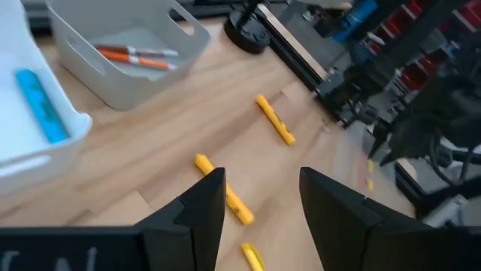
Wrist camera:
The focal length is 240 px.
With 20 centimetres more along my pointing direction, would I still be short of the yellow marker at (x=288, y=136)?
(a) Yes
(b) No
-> (a) Yes
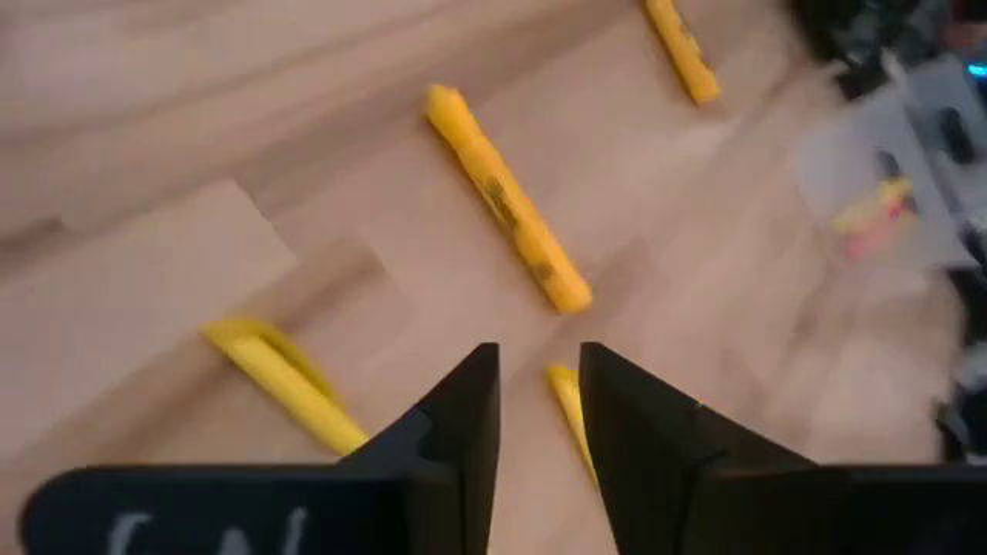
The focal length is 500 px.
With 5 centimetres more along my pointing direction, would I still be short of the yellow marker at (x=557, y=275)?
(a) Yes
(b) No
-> (a) Yes
